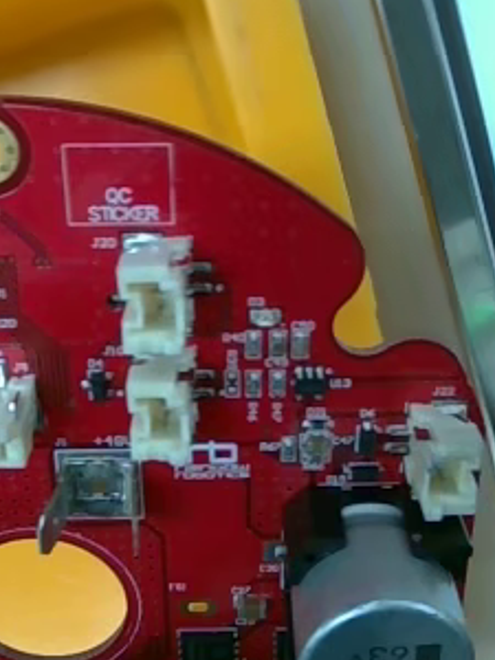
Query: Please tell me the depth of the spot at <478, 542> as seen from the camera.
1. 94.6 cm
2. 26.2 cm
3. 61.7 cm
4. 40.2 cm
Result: 2
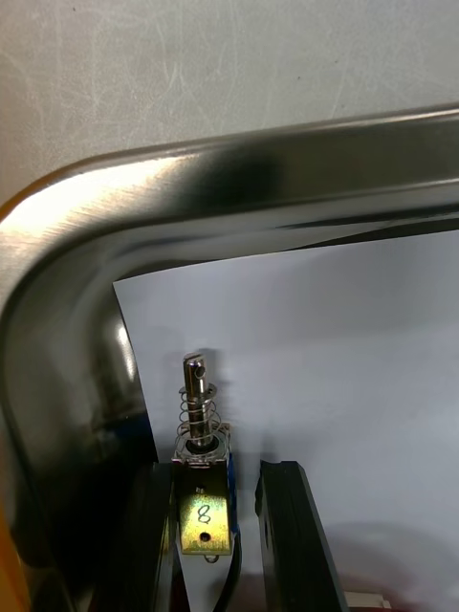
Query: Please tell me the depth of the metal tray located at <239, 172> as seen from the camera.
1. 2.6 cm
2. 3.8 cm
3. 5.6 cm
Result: 3
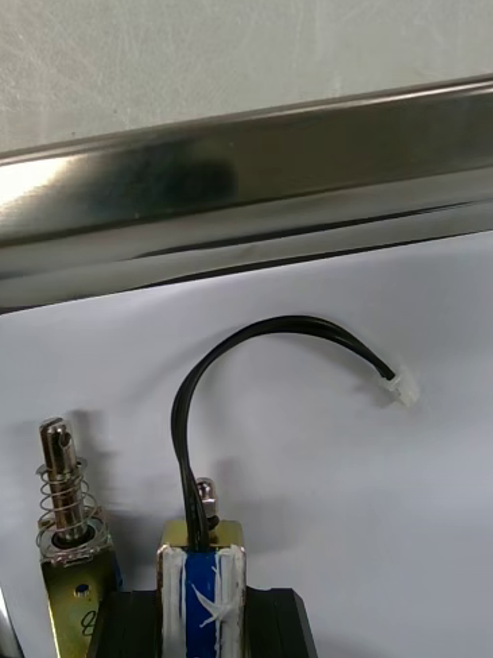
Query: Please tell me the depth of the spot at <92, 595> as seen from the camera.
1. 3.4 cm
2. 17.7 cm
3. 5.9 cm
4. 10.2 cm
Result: 4
